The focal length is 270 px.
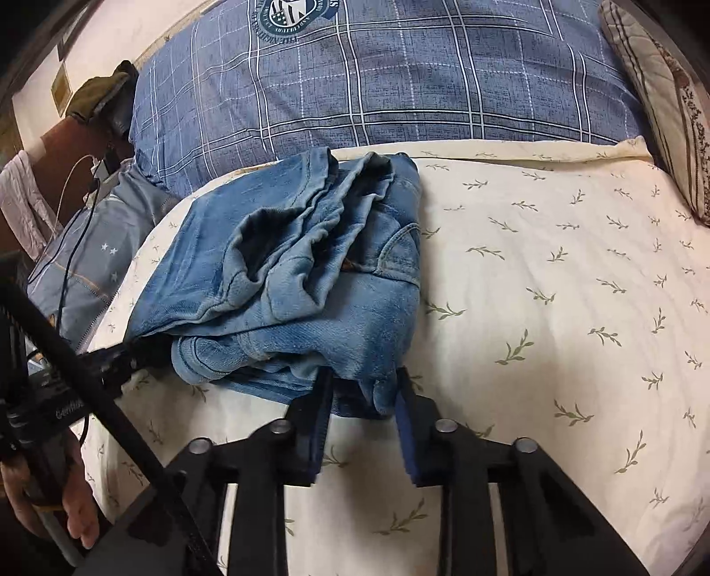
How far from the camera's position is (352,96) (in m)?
0.270

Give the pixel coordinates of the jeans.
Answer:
(289, 266)

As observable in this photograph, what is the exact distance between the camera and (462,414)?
0.112 meters

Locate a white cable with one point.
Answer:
(63, 193)

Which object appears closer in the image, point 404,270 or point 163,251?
point 404,270

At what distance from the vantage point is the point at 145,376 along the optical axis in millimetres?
169

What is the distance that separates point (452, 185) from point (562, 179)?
12.6 cm

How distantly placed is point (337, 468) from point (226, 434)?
2.78 inches

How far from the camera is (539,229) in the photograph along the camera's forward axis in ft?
0.582

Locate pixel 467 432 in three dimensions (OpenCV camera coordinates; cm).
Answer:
(3.3, 3.9, 7.3)

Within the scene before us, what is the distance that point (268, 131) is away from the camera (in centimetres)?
32.0

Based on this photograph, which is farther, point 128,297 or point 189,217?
point 128,297

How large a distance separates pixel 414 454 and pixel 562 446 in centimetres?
8.4

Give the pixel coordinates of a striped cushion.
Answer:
(655, 89)

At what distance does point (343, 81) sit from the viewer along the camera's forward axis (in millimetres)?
261

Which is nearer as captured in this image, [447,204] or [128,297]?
[447,204]

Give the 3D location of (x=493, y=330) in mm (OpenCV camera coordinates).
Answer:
(70, 14, 132)

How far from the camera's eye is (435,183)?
0.237m

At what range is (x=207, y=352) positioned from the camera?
0.115 meters

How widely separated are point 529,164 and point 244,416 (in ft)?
1.122
